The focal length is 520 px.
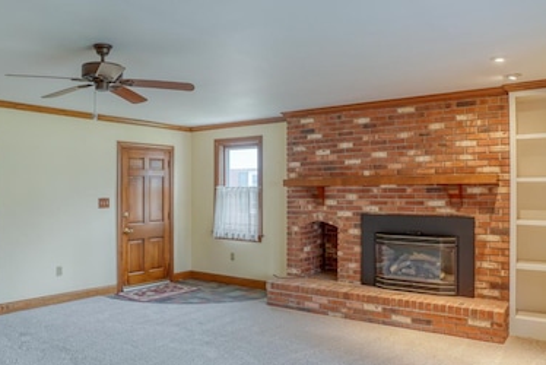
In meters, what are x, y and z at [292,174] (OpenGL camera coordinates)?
(0.23, 0.10, -6.42)

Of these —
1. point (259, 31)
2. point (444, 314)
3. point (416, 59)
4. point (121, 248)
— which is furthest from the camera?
point (121, 248)

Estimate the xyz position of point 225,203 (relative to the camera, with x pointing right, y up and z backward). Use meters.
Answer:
(-0.68, -0.30, -7.27)

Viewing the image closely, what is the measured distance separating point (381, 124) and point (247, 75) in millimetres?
1982

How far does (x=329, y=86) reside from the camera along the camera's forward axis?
4.94 meters

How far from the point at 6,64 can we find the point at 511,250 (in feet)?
15.4

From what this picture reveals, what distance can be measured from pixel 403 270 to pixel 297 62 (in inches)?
108

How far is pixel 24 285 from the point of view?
5.52 m

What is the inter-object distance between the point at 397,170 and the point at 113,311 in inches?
135

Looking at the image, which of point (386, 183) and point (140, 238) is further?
point (140, 238)

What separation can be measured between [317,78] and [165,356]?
2656 millimetres

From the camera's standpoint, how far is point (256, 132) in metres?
7.03

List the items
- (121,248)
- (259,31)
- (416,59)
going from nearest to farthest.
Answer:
(259,31) < (416,59) < (121,248)

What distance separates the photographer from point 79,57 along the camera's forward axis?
143 inches

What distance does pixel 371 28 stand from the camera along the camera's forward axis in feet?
10.6

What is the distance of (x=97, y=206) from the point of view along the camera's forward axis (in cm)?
634

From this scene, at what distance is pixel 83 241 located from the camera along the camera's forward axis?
617cm

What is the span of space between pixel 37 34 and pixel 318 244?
446cm

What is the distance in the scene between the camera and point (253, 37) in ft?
11.0

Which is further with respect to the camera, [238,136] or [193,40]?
[238,136]

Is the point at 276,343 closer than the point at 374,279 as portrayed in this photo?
Yes

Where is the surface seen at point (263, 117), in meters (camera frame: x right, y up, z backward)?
(-0.14, 0.84, -6.74)

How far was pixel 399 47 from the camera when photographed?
3.67 metres
